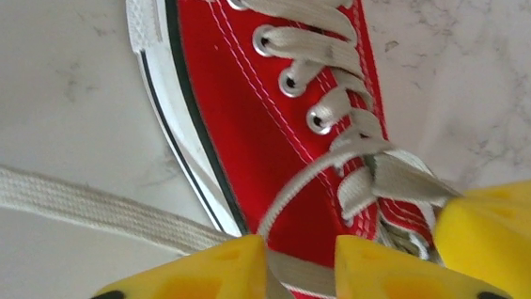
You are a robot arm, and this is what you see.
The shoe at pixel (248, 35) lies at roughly 11.2 cm from the camera.
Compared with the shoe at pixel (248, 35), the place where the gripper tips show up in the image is lower.
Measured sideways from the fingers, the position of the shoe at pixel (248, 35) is 1.7 cm left.
